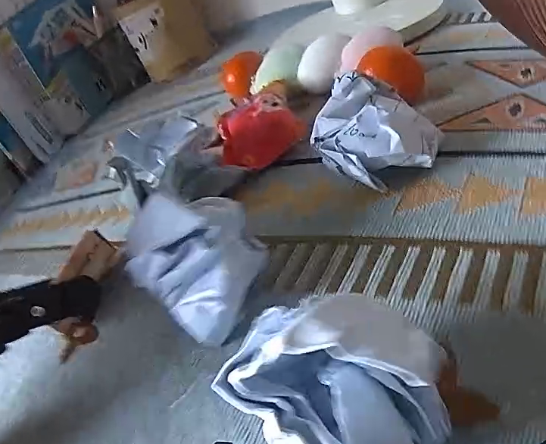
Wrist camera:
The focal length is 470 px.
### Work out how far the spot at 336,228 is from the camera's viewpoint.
207mm from the camera.

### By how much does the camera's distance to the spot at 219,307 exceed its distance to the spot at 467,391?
Just about 61mm.

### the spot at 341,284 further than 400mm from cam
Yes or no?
no

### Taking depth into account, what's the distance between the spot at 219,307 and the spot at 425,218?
I get 92mm.

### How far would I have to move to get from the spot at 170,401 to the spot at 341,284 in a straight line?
Around 86mm, point to point.

